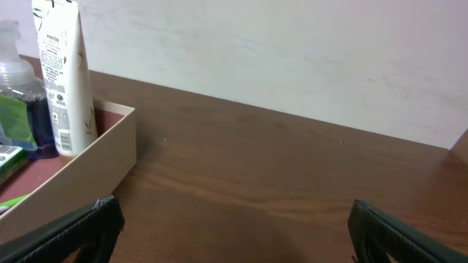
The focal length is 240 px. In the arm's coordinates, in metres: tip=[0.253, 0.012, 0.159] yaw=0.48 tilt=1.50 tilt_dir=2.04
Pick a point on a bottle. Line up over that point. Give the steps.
Bottle: pixel (26, 132)
Spot straight below the gripper: below the image
Error right in the image ~ -0.250 m
Error up in the image ~ 0.191 m
Image right, in the arm's axes = (cos(yaw), sin(yaw)) = (cos(0.48), sin(0.48)) = (0.887, 0.462)
Image up, in the arm's axes = (-sin(yaw), cos(yaw)) = (-0.462, 0.887)
Move = error right * image right + error up * image up = -0.250 * (0.887, 0.462) + 0.191 * (-0.462, 0.887) = (-0.310, 0.054) m
New position = tip + move = (0.253, 0.012) + (-0.310, 0.054) = (-0.057, 0.066) m
Distance to move = sqrt((-0.310)**2 + 0.054**2) = 0.315 m
Lined up before moving (within 0.02 m)? 0.315 >= 0.02, so no
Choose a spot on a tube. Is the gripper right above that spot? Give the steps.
Tube: pixel (63, 63)
Spot straight below the gripper: below the image
Error right in the image ~ -0.179 m
Error up in the image ~ 0.181 m
Image right, in the arm's axes = (cos(yaw), sin(yaw)) = (cos(0.48), sin(0.48)) = (0.887, 0.462)
Image up, in the arm's axes = (-sin(yaw), cos(yaw)) = (-0.462, 0.887)
Move = error right * image right + error up * image up = -0.179 * (0.887, 0.462) + 0.181 * (-0.462, 0.887) = (-0.242, 0.078) m
New position = tip + move = (0.253, 0.012) + (-0.242, 0.078) = (0.011, 0.090) m
Distance to move = sqrt((-0.242)**2 + 0.078**2) = 0.254 m
Lined up (within 0.02 m)? 0.254 >= 0.02, so no
